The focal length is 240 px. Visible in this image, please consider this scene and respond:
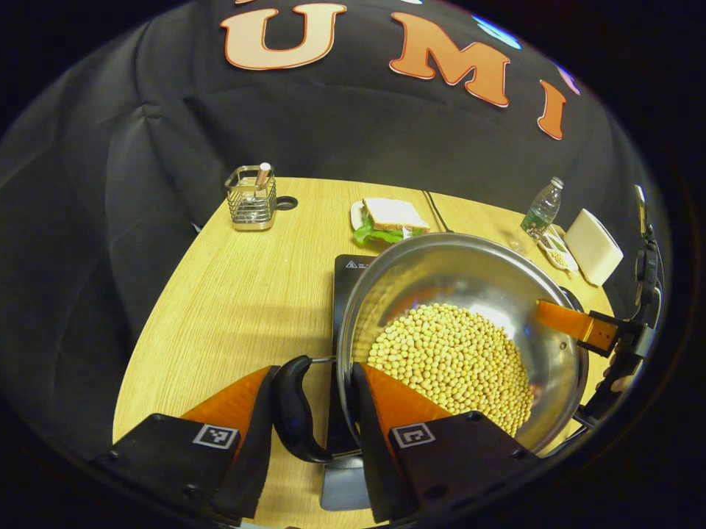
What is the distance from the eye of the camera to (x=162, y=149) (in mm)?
398

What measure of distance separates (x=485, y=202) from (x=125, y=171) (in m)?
1.01

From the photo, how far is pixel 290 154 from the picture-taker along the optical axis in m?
0.54

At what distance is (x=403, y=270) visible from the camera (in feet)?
0.71

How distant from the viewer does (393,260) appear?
0.20 metres

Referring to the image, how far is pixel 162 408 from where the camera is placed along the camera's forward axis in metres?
0.16

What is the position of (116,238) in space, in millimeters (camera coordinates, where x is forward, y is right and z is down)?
(366, -594, -82)

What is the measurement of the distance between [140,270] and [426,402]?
2.489ft

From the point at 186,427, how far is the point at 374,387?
3.67 inches

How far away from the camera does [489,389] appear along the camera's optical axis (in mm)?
173

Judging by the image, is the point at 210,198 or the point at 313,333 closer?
the point at 313,333

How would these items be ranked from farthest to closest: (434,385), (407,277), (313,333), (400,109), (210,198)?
(210,198), (400,109), (313,333), (407,277), (434,385)

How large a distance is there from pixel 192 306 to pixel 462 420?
1.187 ft

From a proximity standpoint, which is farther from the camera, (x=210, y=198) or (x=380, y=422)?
(x=210, y=198)

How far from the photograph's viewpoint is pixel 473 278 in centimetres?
25.4

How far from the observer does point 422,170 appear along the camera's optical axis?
0.56 meters

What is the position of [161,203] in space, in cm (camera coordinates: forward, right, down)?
(49.7, -54.9, -21.3)

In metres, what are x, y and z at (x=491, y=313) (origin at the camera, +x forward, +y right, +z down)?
(0.247, 0.173, 0.065)

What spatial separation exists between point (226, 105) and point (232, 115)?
0.123ft

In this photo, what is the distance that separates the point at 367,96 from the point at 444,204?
1.213 ft

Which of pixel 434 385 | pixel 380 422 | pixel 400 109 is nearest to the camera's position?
pixel 380 422

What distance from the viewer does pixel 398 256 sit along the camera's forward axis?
20.7cm
